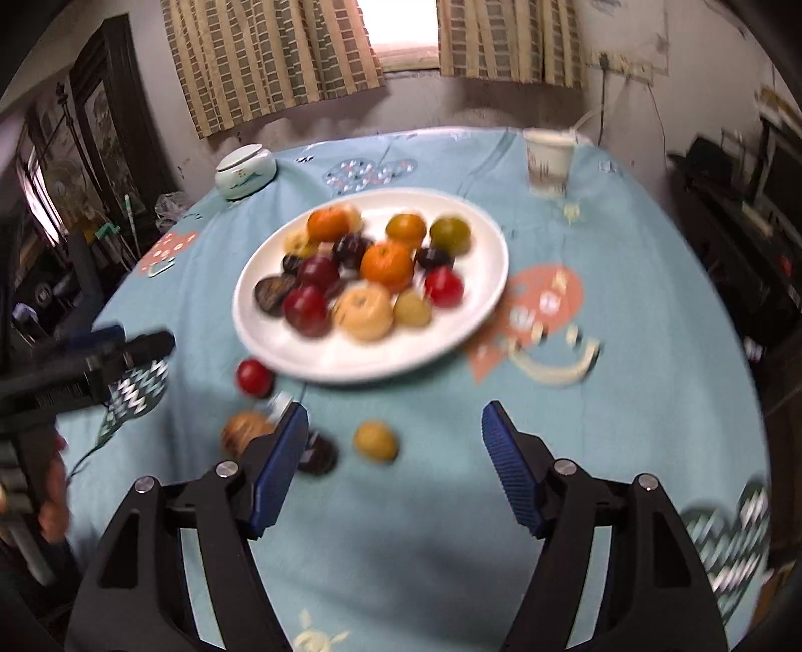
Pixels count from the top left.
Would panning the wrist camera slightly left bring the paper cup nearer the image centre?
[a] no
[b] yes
a
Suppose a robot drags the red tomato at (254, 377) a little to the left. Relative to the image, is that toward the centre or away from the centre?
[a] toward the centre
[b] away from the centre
b
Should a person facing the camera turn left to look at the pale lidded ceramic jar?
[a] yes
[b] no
b
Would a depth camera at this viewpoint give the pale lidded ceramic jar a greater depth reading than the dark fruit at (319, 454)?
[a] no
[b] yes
b
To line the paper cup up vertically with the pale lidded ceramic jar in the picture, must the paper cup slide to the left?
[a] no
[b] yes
b
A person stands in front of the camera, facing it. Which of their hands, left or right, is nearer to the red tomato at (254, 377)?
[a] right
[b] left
a
